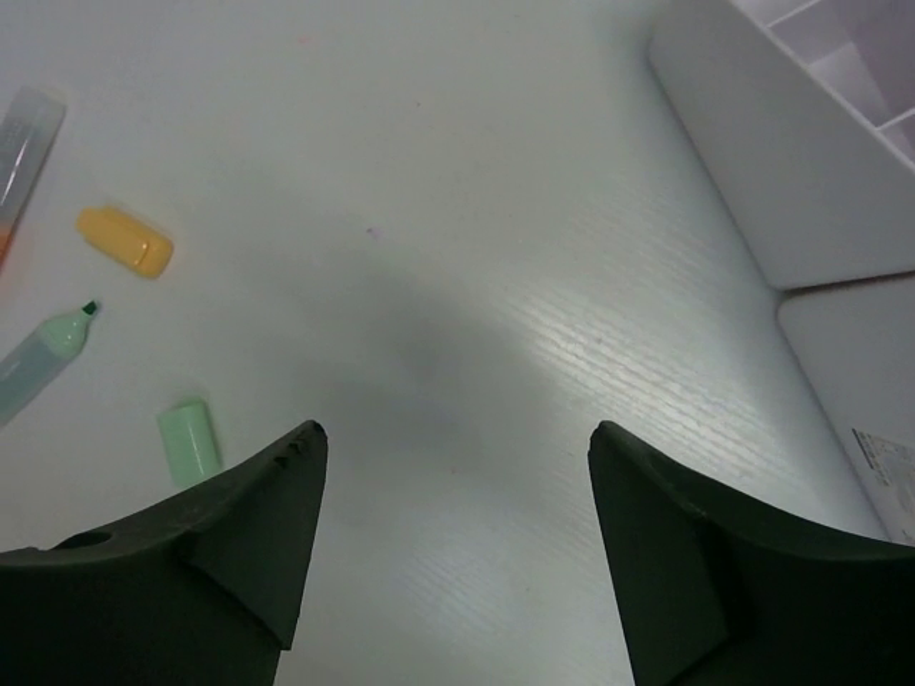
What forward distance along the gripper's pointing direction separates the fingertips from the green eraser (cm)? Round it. 8
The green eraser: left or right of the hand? left
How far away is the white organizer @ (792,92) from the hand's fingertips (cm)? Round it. 16
